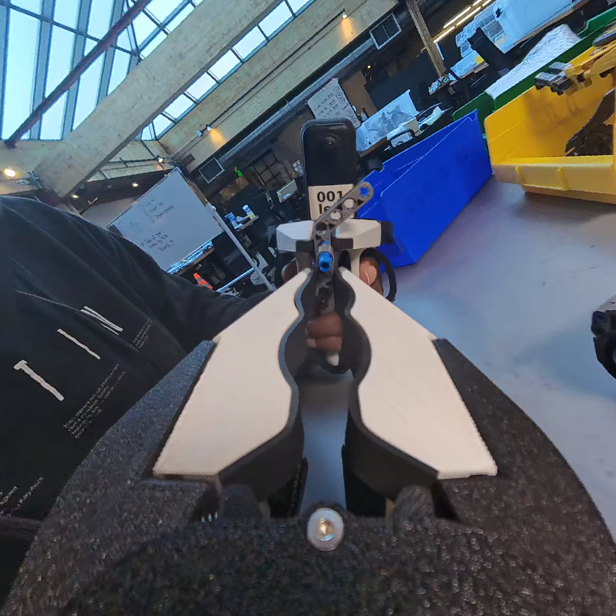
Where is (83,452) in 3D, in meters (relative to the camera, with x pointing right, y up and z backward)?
(-0.140, -0.090, -0.227)

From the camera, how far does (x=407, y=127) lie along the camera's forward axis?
6.722 feet

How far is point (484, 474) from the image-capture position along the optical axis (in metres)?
0.061

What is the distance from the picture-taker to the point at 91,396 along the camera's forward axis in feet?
0.826

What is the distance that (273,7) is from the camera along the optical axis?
4.247 metres

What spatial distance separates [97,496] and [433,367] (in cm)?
7.3

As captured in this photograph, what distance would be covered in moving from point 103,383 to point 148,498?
0.238m

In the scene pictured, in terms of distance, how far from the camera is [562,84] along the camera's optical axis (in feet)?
1.083

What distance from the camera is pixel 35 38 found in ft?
15.744

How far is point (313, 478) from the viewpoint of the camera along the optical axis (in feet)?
0.798

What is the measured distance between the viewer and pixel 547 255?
0.285 meters

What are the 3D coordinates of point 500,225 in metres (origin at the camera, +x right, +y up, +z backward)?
(0.224, 0.096, -0.386)

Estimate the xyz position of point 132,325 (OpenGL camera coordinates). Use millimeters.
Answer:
(-160, -16, -331)

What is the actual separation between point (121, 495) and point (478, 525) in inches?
2.35

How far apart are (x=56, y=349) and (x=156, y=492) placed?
24.0cm

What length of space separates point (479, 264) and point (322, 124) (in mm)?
207

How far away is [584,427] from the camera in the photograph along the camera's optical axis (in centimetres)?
15.8

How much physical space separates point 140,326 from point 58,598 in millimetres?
312
